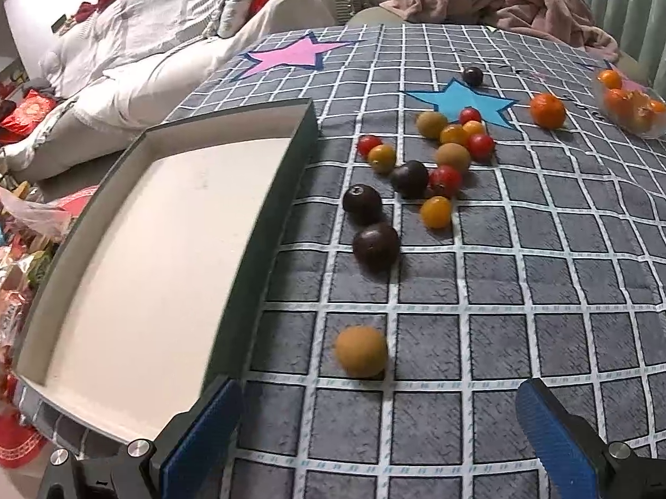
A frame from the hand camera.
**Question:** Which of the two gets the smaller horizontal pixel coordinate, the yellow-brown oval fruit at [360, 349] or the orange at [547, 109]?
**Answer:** the yellow-brown oval fruit

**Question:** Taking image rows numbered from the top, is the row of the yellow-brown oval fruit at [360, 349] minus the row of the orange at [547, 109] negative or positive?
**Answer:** positive

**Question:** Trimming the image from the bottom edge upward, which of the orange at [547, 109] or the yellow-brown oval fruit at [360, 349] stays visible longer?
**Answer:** the orange

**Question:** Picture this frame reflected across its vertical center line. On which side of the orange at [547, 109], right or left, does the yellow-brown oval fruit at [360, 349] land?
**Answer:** right

